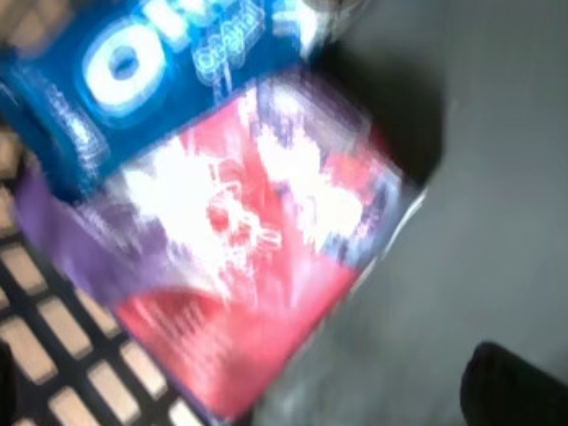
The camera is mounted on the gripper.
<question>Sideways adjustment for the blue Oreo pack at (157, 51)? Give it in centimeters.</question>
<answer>2.8 centimeters left</answer>
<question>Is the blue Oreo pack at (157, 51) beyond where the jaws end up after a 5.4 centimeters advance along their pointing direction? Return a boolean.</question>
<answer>true</answer>
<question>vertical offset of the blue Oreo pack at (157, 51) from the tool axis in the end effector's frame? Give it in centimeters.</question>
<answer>3.2 centimeters up</answer>
